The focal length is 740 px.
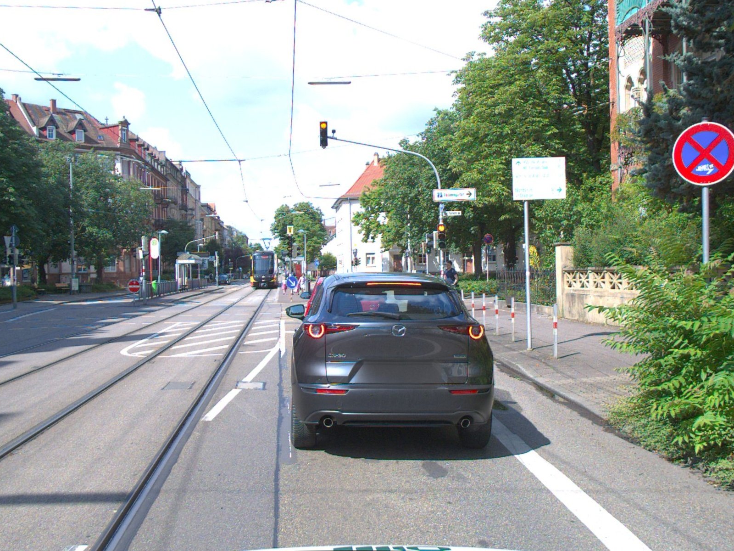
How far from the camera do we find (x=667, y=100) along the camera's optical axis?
1427 cm

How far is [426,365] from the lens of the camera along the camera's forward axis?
20.0 feet

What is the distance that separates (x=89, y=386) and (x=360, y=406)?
5.72m

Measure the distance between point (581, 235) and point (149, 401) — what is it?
44.7ft

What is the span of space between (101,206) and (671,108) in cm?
5786

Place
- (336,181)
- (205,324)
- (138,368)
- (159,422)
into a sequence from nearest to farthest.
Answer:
(159,422) < (138,368) < (205,324) < (336,181)

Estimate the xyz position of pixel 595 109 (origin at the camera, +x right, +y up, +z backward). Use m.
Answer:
(10.62, 7.33, -34.58)

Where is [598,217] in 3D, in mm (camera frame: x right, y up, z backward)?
(6520, 1552, -21013)

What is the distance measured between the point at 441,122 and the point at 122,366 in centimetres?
3379

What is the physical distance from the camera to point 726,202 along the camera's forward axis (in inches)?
538

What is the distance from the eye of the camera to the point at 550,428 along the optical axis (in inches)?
303

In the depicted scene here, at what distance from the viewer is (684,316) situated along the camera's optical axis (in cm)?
720

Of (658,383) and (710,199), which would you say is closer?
(658,383)

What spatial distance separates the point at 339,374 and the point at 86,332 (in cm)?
1643

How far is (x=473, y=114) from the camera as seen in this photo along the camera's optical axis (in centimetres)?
3394

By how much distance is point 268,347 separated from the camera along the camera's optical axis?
15.4m

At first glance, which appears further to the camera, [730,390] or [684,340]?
[684,340]

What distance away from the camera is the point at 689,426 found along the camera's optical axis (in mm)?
6187

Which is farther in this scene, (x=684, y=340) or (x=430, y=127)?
(x=430, y=127)

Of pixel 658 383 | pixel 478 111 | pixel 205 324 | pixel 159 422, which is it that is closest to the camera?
pixel 658 383

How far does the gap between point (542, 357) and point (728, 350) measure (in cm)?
675

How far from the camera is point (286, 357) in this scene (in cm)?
1374

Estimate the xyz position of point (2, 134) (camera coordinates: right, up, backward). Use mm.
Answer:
(-22684, 8378, -45682)
